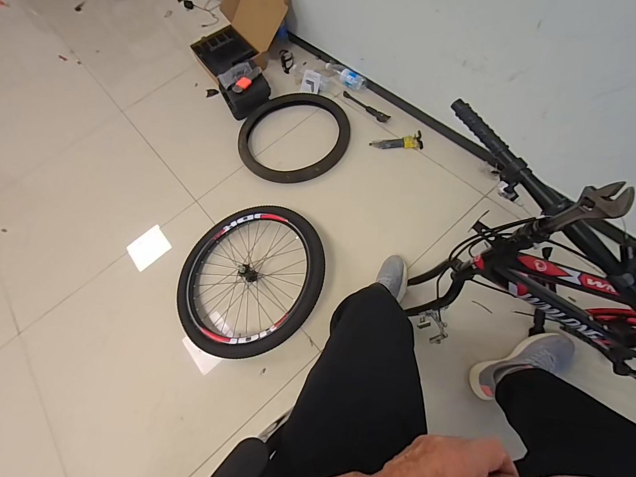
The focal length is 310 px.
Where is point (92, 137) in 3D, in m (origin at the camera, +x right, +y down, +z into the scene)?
(-1.106, -0.498, 1.507)

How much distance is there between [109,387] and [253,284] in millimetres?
577

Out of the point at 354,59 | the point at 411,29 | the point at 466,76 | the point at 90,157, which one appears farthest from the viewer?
the point at 90,157

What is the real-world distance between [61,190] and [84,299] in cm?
62.3

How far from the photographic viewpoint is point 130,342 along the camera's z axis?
3.536 feet

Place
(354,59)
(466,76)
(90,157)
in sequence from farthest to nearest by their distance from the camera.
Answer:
(90,157) > (354,59) > (466,76)

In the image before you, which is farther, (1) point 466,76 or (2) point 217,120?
(2) point 217,120

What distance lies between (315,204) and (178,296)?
58.7 cm

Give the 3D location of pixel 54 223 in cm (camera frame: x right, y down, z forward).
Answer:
(-119.6, -6.8, 139.3)

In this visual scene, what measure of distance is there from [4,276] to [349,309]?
161.7 centimetres

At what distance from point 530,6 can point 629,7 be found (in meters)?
0.20

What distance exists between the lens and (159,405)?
963 millimetres

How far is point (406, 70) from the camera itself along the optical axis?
116.2cm

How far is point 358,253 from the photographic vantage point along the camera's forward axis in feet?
3.55

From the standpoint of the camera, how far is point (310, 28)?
1469 millimetres

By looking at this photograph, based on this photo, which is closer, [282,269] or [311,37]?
[282,269]

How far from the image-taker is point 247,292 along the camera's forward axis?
3.342 ft

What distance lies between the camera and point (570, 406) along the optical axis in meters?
0.58

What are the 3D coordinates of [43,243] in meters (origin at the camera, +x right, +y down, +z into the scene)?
(-1.227, 0.021, 1.376)

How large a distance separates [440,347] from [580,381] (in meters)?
0.47

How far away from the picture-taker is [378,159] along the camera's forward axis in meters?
1.23

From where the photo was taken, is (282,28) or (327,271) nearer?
(327,271)

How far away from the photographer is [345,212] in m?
1.14
